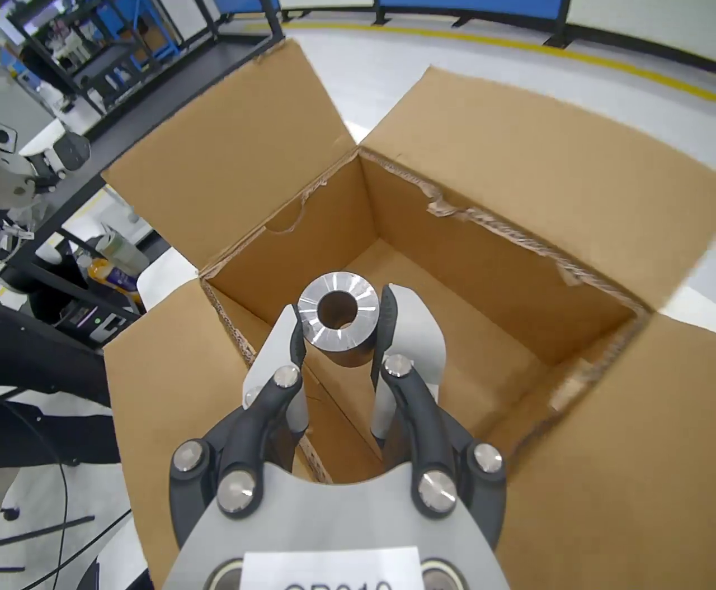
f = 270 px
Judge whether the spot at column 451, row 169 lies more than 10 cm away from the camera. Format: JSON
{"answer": true}
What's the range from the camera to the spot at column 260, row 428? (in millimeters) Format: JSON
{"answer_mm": 74}
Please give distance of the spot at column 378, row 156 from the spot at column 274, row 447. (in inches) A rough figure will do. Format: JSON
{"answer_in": 12}
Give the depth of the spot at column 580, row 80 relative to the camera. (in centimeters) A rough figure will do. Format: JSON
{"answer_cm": 130}
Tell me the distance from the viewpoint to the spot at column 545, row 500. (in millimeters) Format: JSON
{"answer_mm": 136}
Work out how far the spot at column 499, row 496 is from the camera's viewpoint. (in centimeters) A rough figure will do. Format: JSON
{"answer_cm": 6}
